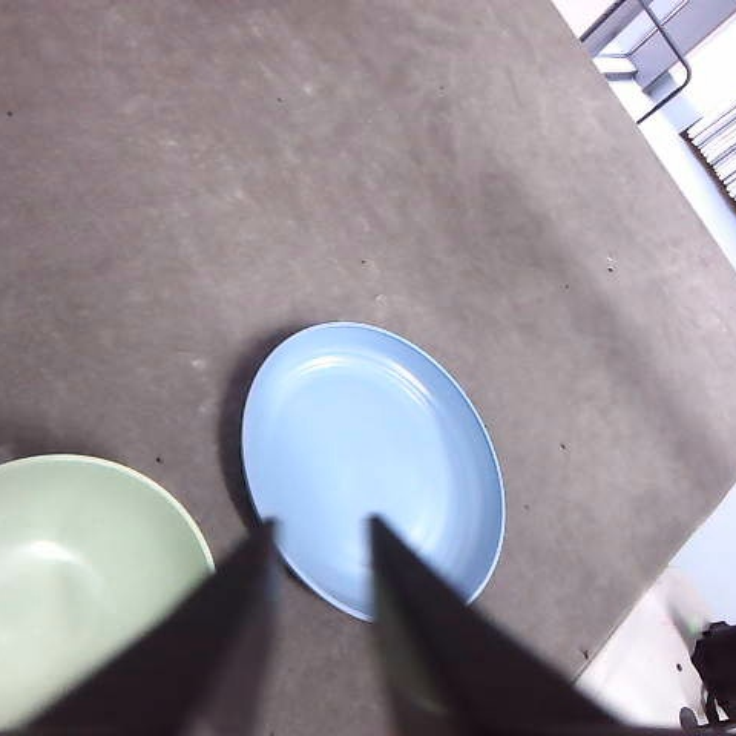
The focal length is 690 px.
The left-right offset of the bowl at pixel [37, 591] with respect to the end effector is 13.8 centimetres left.
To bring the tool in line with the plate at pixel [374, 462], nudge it right.
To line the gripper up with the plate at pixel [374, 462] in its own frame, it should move 3.3 centimetres right and 15.0 centimetres down.
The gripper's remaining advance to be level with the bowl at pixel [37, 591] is 17.0 centimetres.
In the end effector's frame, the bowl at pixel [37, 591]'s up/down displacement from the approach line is 14.5 centimetres down.
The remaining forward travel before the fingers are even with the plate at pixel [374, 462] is 30.9 centimetres.
